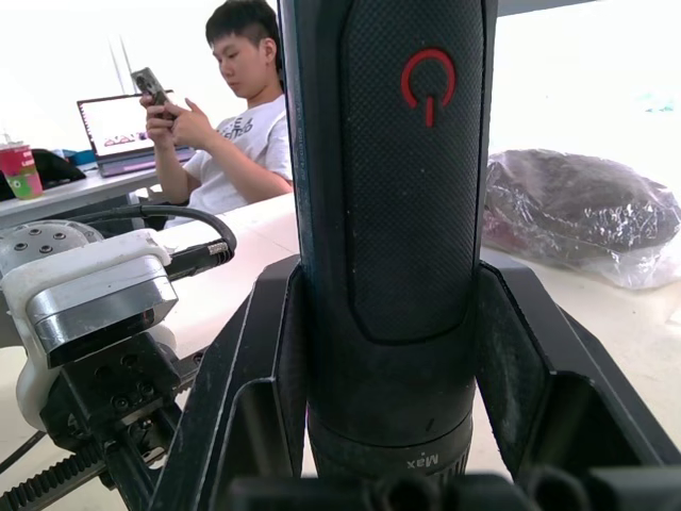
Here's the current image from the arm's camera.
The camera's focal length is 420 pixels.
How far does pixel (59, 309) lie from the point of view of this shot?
approximately 14.1 cm

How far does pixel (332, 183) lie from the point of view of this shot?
approximately 6.8 cm

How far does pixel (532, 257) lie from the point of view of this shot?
approximately 44.4 cm

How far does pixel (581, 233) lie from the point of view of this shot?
approximately 40.2 cm

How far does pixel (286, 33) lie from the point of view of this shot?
approximately 6.5 cm

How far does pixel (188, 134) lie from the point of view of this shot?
approximately 95.7 cm

